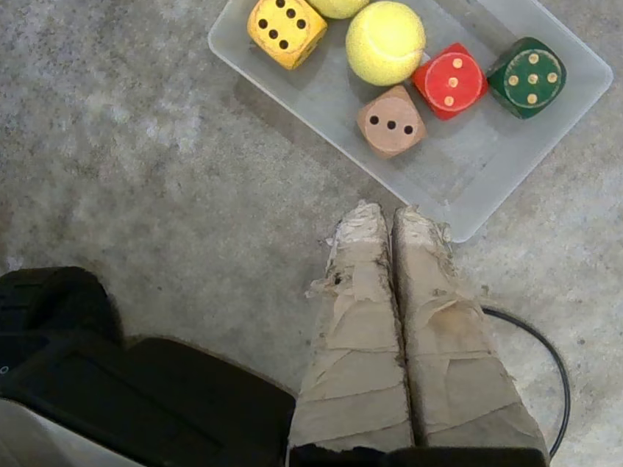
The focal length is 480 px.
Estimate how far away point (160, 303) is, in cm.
51.6
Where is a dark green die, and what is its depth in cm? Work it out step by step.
Pixel: (527, 74)
Opposite edges: (503, 54), (550, 101)
Size in the image = √((550 - 503)² + (101 - 54)²) = 66 px
True size ≈ 5.3 cm
Distance from the camera = focal length × true size / size in the image = 480 × 5.3 / 66 = 38.5 cm
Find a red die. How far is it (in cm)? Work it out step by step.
Pixel: (449, 80)
Opposite edges: (425, 100), (478, 64)
Size in the image = √((478 - 425)² + (100 - 64)²) = 64 px
True size ≈ 4.9 cm
Distance from the camera = focal length × true size / size in the image = 480 × 4.9 / 64 = 36.8 cm
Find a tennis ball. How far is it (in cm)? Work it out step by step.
Pixel: (386, 29)
Opposite edges: (346, 34), (422, 52)
Size in the image = √((422 - 346)² + (52 - 34)²) = 78 px
True size ≈ 6.1 cm
Distance from the camera = focal length × true size / size in the image = 480 × 6.1 / 78 = 37.5 cm
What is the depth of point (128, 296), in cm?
51.5
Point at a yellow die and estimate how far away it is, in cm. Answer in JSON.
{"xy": [285, 21], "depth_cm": 36.6}
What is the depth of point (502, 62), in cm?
38.3
